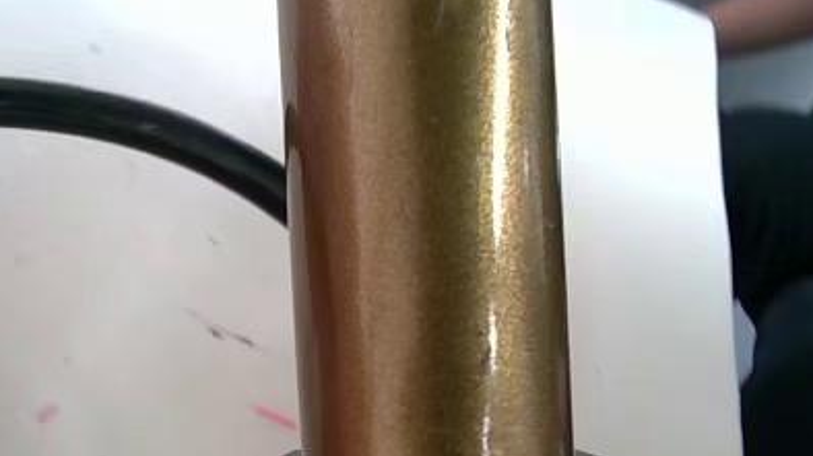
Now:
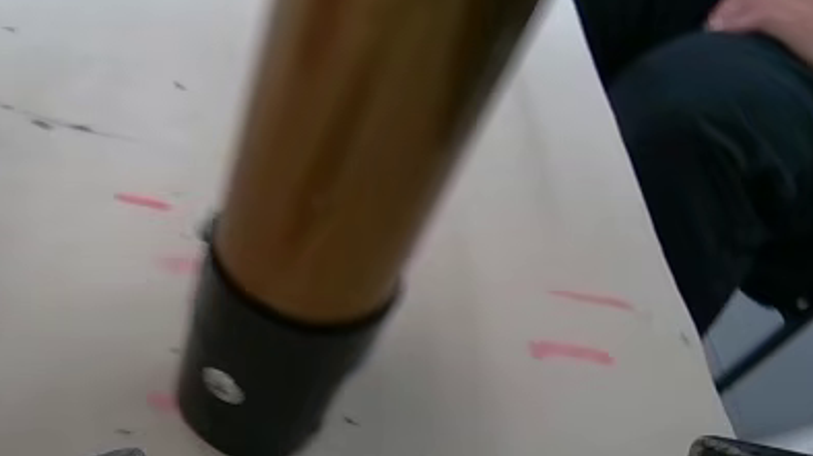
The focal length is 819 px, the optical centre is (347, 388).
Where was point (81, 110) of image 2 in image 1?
[248, 324]
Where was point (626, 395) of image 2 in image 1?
out of view
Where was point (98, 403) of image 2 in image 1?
out of view
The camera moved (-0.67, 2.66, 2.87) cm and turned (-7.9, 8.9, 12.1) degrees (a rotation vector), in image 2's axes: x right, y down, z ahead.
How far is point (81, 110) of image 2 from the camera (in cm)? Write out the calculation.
In image 1: (248, 324)
Lens distortion: small
With the camera's turn undone = (248, 324) rotated by (7.9, -8.9, -12.1) degrees = (89, 242)
Parallax in y = 242 - 110 = 132 px
Pixels from centre = 242 - 388 = -146 px
Depth = (focal length × move down - pixels from centre × move ahead) / parallax = (819 × 2.66 - (-146) × 2.87) / 132 = (2178.54 - (-419.02)) / 132 = 2597.56 / 132 = 19.7 cm
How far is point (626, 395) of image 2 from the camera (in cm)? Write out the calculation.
In image 1: out of view, so can't triangulate
Estimated depth ≈ 18.7 cm
